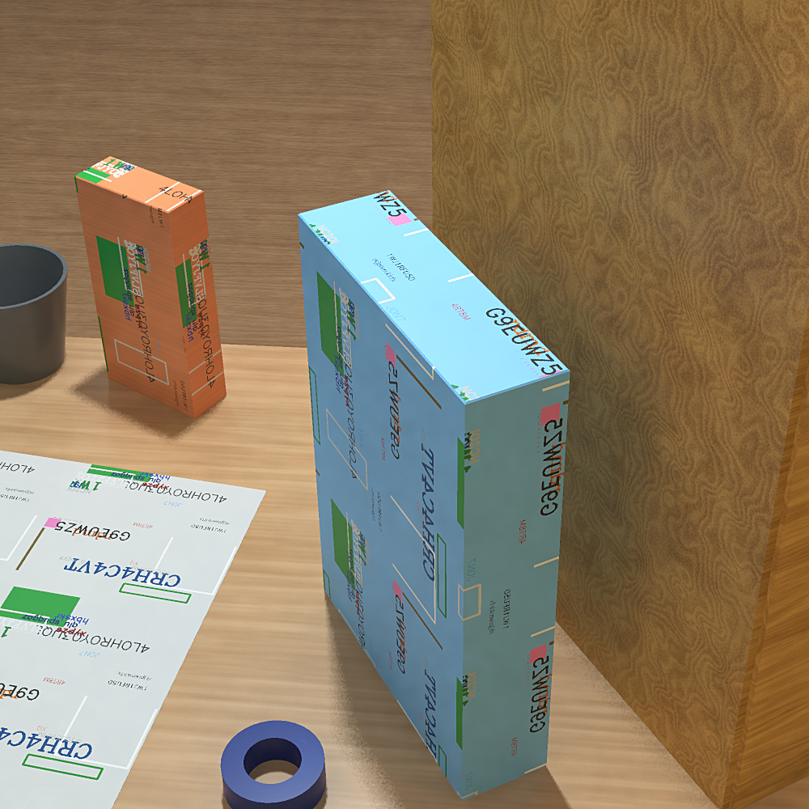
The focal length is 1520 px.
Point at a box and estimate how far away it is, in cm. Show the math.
Location: (153, 284)
Opposite edges: (135, 166), (177, 410)
Size in pixels = sqrt((177 - 135)**2 + (410 - 166)**2) = 248 px
True size ~ 18.2 cm
Distance from the camera = focal length * true size / size in pixels = 1520 * 18.2 / 248 = 111.5 cm
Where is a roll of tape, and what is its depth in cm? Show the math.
Location: (273, 747)
Opposite edges: (221, 764), (324, 764)
Size in pixels = 324 - 221 = 103 px
True size ~ 5.7 cm
Distance from the camera = focal length * true size / size in pixels = 1520 * 5.7 / 103 = 84.1 cm
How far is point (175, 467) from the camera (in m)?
1.066
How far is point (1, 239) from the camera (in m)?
2.594
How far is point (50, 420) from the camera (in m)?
1.112
